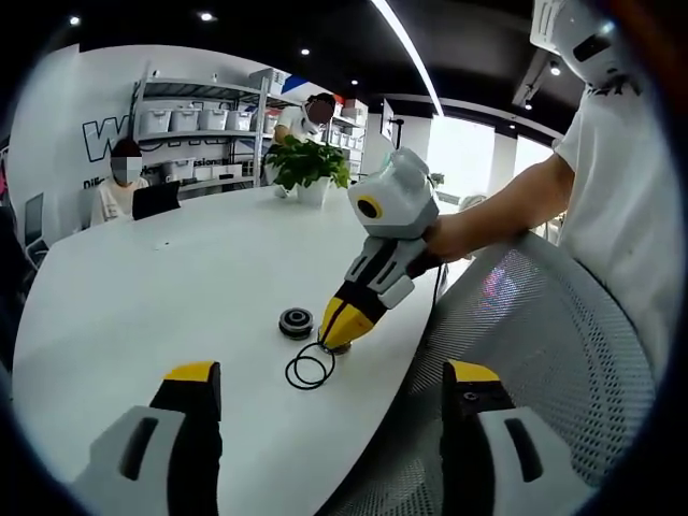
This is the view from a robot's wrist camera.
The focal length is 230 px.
> Work out how far pixel [304, 116] is from the camera's viewpoint. Use centimetres. Just the number.
131.6
> Between pixel [403, 409] and pixel [491, 312], how far is it, in centimetres? Just the number.
15.6
> Which is the more distant of pixel [403, 409] and pixel [491, 312]?
pixel [491, 312]
> Need depth of pixel [289, 204] from the camera. Use centimetres. Just the number.
92.6
> Is pixel [376, 221] nearer to the camera than pixel [302, 87], or the other way round?
pixel [376, 221]
> How far from the camera would you say pixel [383, 261] is, in centimetres? Just the number.
23.6
